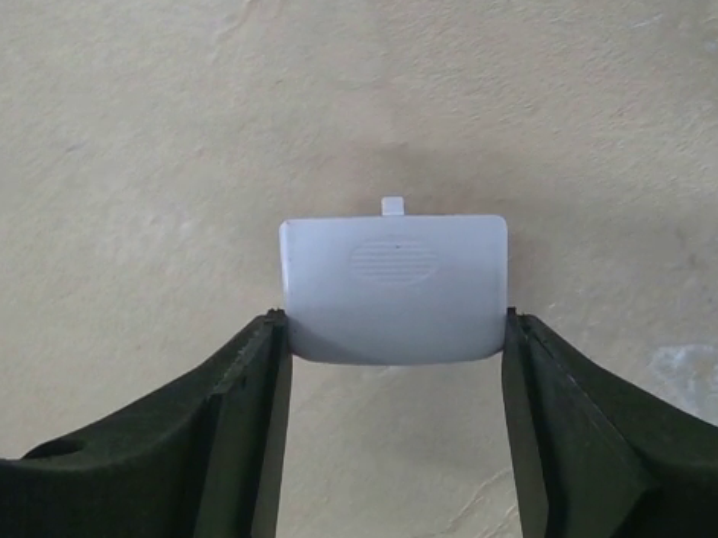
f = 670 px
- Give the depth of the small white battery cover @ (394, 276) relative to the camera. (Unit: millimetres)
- 140 millimetres.
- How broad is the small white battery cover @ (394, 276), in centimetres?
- 4.7 centimetres.
